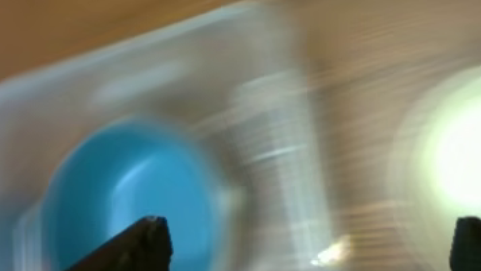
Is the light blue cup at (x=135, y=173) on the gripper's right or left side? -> left
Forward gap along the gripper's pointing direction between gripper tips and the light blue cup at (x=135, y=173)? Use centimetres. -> 26.8
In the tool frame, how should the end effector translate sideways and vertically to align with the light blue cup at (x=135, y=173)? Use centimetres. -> 16.1 to the left / 17.9 down
